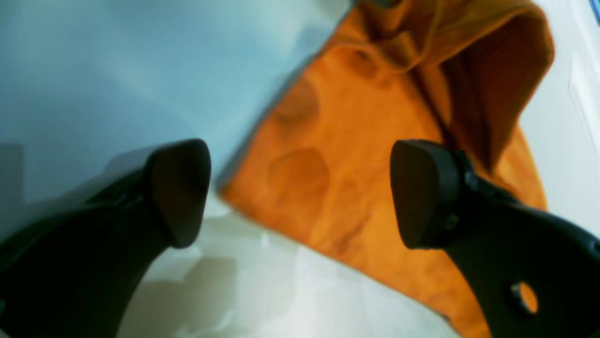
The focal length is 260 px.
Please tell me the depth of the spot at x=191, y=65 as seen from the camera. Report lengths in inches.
4.4 inches

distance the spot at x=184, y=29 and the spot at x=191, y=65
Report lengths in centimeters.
1.5 centimeters

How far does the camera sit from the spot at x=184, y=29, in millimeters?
111 millimeters

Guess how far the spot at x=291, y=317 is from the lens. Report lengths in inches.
5.1 inches

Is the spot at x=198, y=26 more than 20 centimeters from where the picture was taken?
nope

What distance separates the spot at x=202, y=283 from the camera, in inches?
4.4 inches

